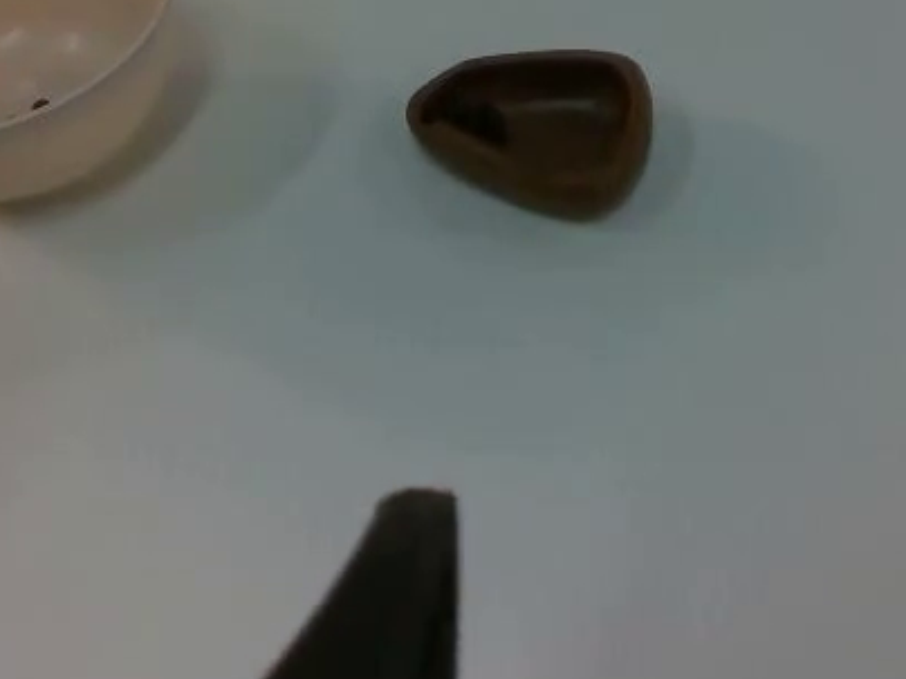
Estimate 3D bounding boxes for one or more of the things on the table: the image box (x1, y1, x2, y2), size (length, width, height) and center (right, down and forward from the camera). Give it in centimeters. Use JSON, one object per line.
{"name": "brown wooden bowl", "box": [406, 49, 653, 220], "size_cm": [9.2, 6.6, 2.6], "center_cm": [2.9, -7.8, 51.7]}

